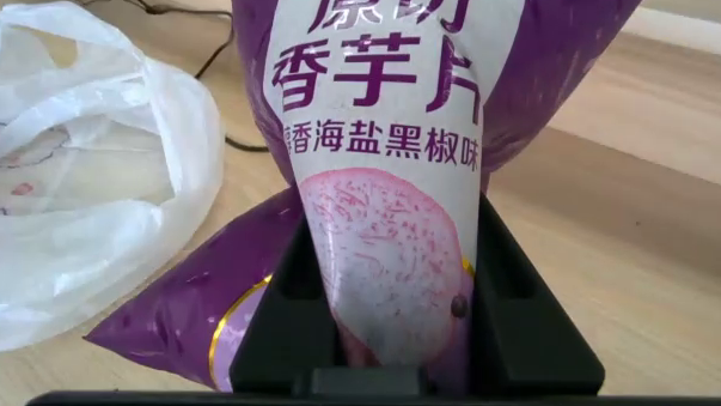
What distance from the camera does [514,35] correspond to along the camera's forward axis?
8.2 centimetres

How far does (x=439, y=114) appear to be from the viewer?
0.074 metres

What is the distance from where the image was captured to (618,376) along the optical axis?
0.272 meters

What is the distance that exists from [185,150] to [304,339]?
0.299 metres

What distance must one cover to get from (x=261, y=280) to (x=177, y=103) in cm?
31.6

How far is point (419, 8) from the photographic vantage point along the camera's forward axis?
7.6 cm

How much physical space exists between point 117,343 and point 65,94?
1.351ft

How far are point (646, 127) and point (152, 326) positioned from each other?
0.483 m

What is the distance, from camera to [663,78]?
37.6 cm

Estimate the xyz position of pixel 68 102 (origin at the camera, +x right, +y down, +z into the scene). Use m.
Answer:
(-0.306, -0.106, 0.414)

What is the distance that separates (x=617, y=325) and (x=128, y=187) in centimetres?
44.8

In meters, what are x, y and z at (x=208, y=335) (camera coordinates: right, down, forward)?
(-0.040, 0.035, 0.105)

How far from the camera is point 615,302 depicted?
1.023 feet

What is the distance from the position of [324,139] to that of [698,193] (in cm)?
48.2

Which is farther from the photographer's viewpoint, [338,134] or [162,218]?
[162,218]

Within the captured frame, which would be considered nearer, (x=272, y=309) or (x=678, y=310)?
(x=272, y=309)

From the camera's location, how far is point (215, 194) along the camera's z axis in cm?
35.7

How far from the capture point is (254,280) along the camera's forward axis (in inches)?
4.26

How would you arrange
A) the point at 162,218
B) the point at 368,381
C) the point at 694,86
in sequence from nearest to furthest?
the point at 368,381 → the point at 162,218 → the point at 694,86

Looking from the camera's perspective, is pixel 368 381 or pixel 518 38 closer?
pixel 368 381

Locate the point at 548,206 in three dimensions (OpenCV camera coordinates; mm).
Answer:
(184, 4, 380)

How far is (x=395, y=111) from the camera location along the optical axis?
0.239 ft

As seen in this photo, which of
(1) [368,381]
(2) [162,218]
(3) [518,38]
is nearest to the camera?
(1) [368,381]
